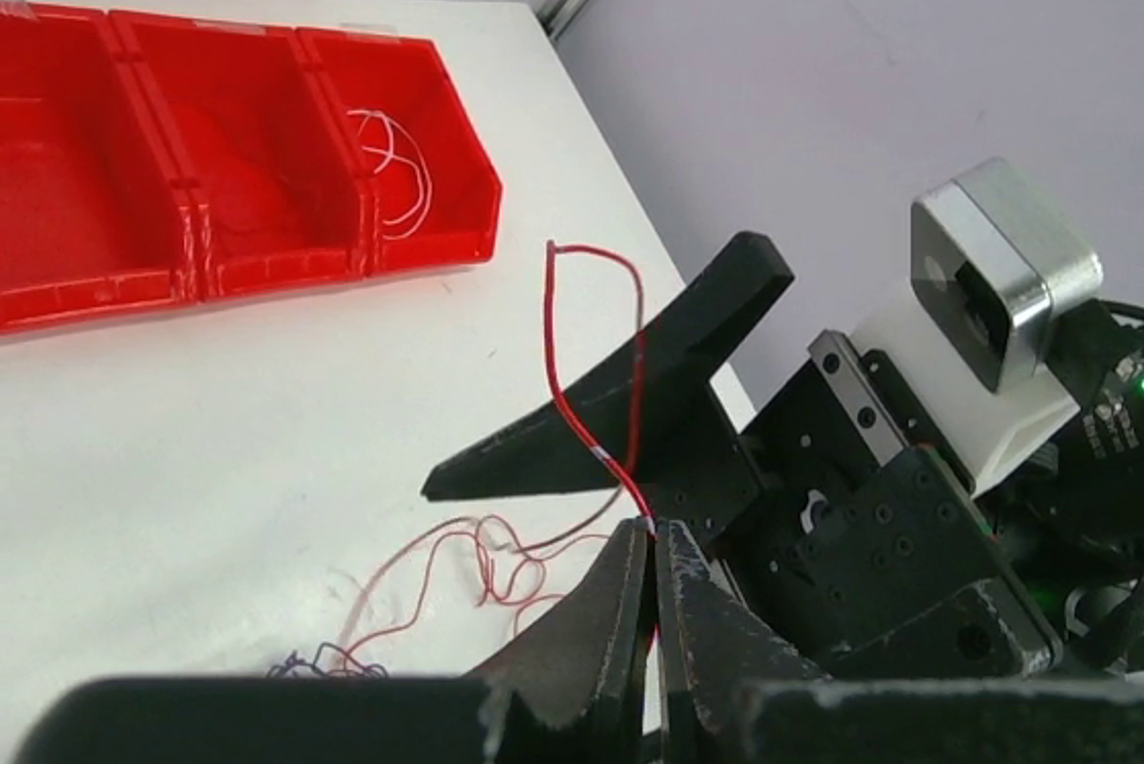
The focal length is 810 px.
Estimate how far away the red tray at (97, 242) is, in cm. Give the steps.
Actual size ≈ 18.5 cm
Edges: (98, 13), (98, 314)
Size in the image = 314 - 13 = 301 px
Distance = focal length · actual size / size in the image = 810 · 18.5 / 301 = 49.8 cm
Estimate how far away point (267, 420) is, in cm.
55.1
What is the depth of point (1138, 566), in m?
0.271
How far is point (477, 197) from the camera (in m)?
0.664
